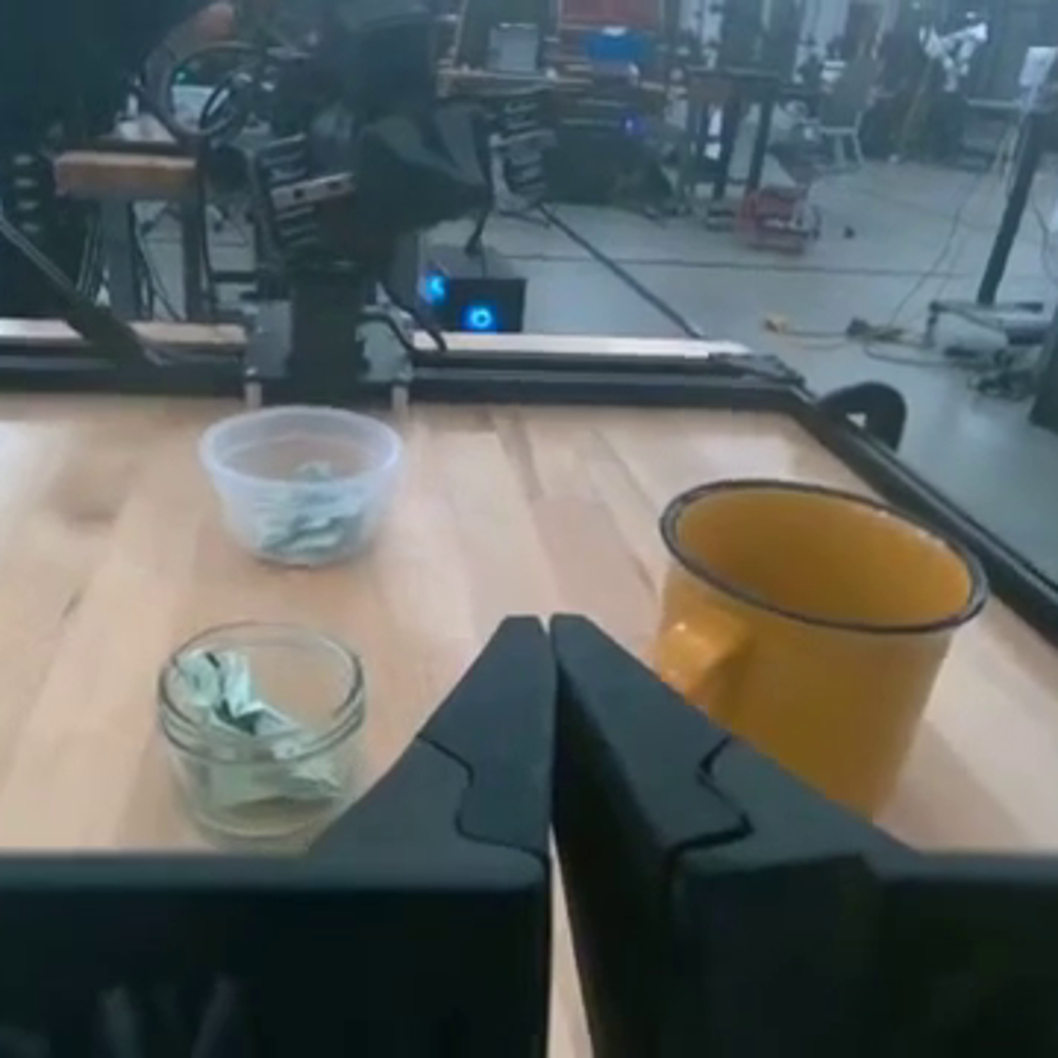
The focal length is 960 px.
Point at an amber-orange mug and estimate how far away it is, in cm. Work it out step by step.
Location: (809, 630)
Edge pixels: (670, 560), (931, 688)
Span in pixels = √((931 - 670)² + (688 - 560)²) = 291 px
True span ≈ 9.4 cm
Depth = focal length × true span / span in pixels = 960 × 9.4 / 291 = 31.0 cm
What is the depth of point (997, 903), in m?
0.035
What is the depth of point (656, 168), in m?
4.714
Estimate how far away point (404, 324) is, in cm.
72.2
